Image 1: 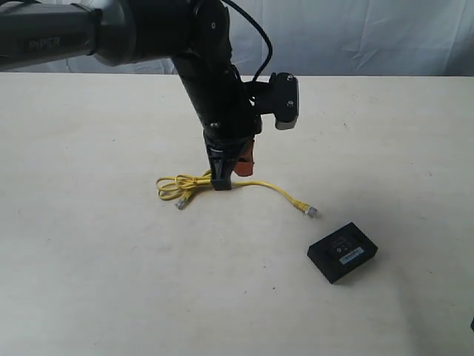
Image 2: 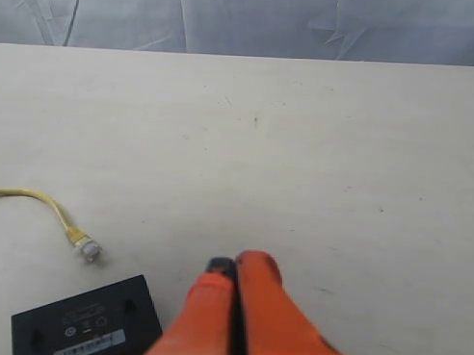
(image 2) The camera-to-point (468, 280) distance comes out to thirty-four centimetres.
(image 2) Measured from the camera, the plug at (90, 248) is thirty-seven centimetres away.
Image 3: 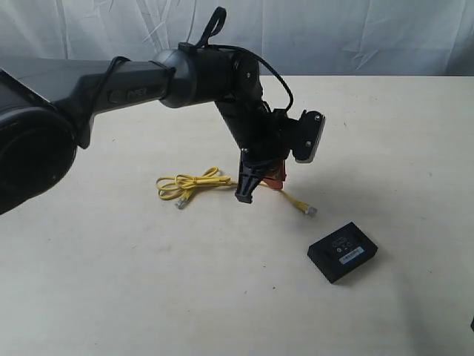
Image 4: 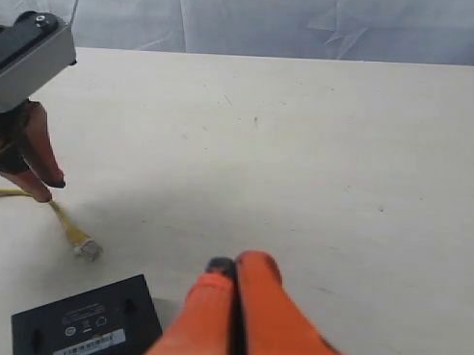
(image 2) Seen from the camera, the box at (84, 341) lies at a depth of twenty-eight centimetres.
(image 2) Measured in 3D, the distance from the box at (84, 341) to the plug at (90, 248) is ten centimetres.
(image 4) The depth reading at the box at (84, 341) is twenty-eight centimetres.
